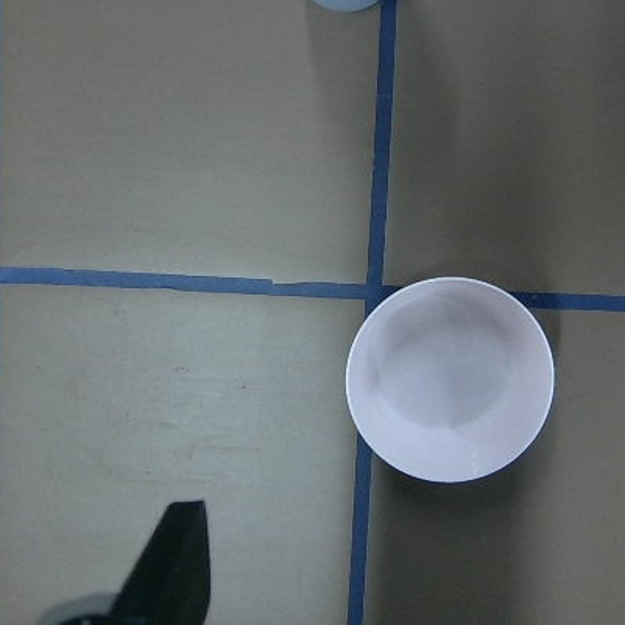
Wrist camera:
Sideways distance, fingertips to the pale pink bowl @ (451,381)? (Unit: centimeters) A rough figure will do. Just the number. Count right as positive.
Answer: 4
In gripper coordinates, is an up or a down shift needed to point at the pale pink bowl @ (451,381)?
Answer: down
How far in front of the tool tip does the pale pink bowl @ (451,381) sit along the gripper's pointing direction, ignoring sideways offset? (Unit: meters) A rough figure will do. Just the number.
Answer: 0.29
